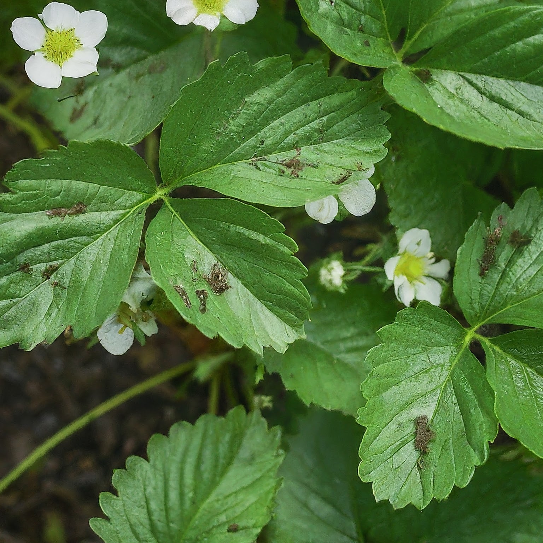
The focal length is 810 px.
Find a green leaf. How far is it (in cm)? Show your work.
Location: (271, 131)
Edge pixels: (162, 136), (385, 128)
Size in the image = sqrt((385 - 162)**2 + (136 - 128)**2) = 223 px
Real size ~ 5.1 cm
Distance = focal length * real size / size in the image = 810 * 5.1 / 223 = 18.5 cm
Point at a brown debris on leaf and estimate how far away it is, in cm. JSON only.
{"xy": [422, 434], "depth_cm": 18.7}
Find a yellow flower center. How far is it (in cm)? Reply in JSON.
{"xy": [60, 45], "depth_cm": 19.1}
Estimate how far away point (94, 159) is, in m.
0.182
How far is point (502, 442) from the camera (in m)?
0.231
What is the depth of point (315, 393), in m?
0.208
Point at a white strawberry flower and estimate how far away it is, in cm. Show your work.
Location: (129, 315)
Edge pixels: (111, 353), (149, 275)
Size in the image = sqrt((149 - 111)**2 + (353 - 275)**2) = 87 px
Real size ~ 2.1 cm
Distance = focal length * real size / size in the image = 810 * 2.1 / 87 = 19.6 cm
